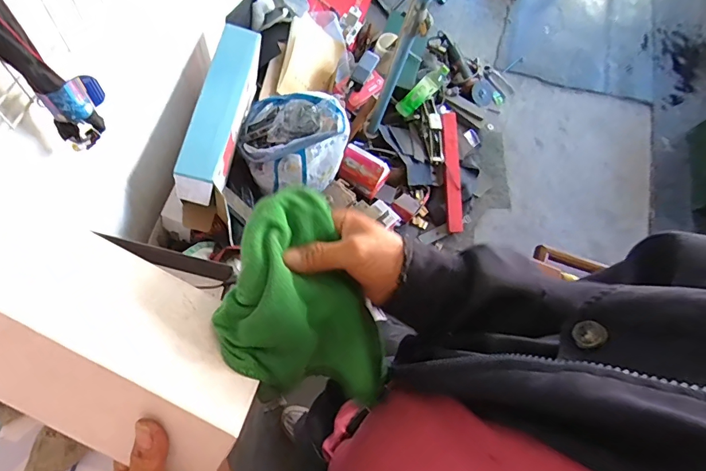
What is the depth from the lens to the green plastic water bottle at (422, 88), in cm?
158.4
